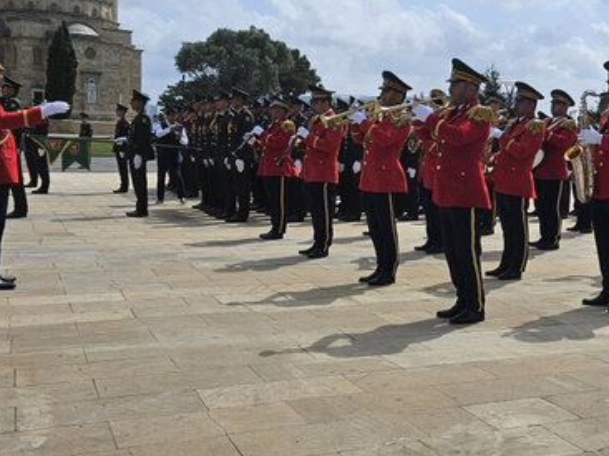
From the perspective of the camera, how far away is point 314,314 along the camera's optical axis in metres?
6.76

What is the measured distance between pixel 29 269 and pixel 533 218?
28.7ft

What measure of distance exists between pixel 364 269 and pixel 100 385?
14.8 feet

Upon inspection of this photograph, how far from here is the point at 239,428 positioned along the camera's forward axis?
165 inches

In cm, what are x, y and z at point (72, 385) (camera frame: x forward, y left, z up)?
(496, 120, -82)

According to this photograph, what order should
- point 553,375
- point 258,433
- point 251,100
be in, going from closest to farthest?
1. point 258,433
2. point 553,375
3. point 251,100

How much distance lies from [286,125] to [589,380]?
7398mm

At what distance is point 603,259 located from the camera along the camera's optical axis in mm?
7121

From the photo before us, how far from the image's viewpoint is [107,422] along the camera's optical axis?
171 inches

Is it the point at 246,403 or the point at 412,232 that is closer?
the point at 246,403

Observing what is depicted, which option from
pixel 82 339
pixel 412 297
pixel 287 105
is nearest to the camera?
pixel 82 339

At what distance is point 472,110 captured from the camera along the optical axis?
649cm

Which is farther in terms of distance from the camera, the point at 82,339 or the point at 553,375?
the point at 82,339

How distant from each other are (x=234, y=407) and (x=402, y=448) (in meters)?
1.00

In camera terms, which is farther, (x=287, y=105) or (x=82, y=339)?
(x=287, y=105)

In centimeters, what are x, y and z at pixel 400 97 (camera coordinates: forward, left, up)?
(825, -89, 121)

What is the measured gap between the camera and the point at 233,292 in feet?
25.3

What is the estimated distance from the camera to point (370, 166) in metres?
8.49

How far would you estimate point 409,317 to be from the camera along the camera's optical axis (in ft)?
21.8

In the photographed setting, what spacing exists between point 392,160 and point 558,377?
3848mm

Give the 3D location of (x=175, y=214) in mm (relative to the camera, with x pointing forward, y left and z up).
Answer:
(15351, 2103, 225)

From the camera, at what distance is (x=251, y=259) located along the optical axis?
32.1 feet

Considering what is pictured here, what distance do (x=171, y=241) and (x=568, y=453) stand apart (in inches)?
325
